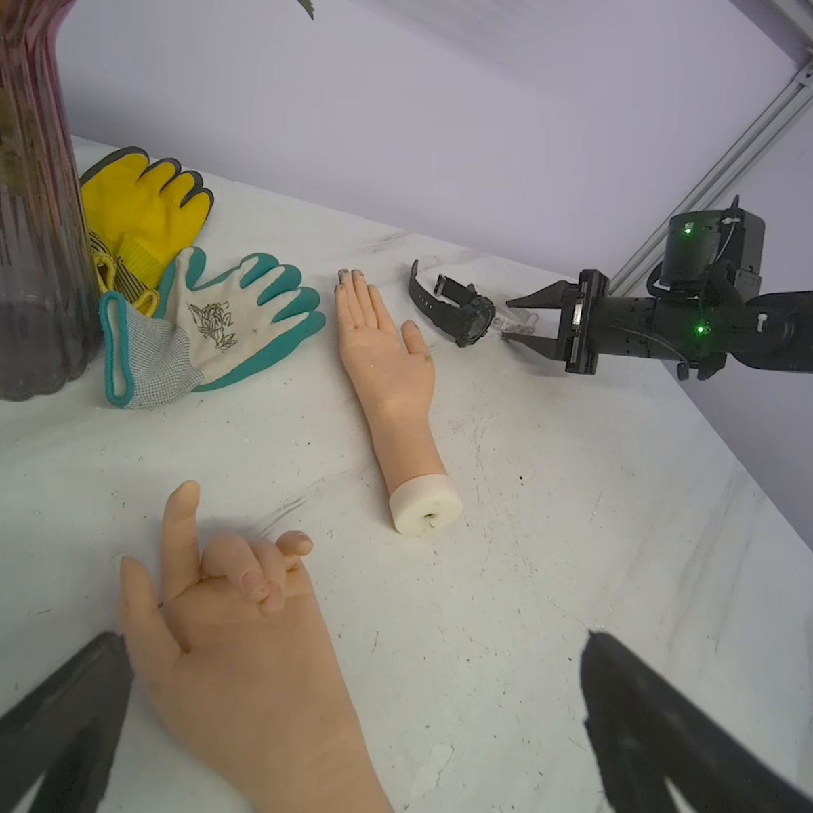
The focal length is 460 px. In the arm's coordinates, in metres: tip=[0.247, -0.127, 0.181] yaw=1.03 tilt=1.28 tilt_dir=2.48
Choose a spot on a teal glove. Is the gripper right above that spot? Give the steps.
Teal glove: at (223, 326)
Where the gripper would land: (225, 771)
Offset right in the image ≈ -0.055 m
Offset up in the image ≈ 0.257 m
Image right, in the arm's axes = (cos(yaw), sin(yaw)) = (cos(1.03), sin(1.03)) = (0.515, 0.857)
Image up, in the arm's axes = (-sin(yaw), cos(yaw)) = (-0.857, 0.515)
Move = offset right × image right + offset up × image up = -0.055 × (0.515, 0.857) + 0.257 × (-0.857, 0.515) = (-0.249, 0.085) m
Goal = tip + move = (0.247, -0.127) + (-0.249, 0.085) = (-0.002, -0.042) m
Length of the move = √((-0.249)² + 0.085²) = 0.263 m
Lined up (within 0.02 m)? 0.263 ≥ 0.02, so no
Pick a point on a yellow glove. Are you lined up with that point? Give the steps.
Yellow glove: at (146, 204)
Where the gripper would land: (225, 771)
Offset right in the image ≈ -0.147 m
Offset up in the image ≈ 0.365 m
Image right, in the arm's axes = (cos(yaw), sin(yaw)) = (cos(1.03), sin(1.03)) = (0.515, 0.857)
Image up, in the arm's axes = (-sin(yaw), cos(yaw)) = (-0.857, 0.515)
Move = offset right × image right + offset up × image up = -0.147 × (0.515, 0.857) + 0.365 × (-0.857, 0.515) = (-0.389, 0.062) m
Goal = tip + move = (0.247, -0.127) + (-0.389, 0.062) = (-0.142, -0.065) m
Length of the move = √((-0.389)² + 0.062²) = 0.394 m
Lined up (within 0.02 m)? 0.394 ≥ 0.02, so no
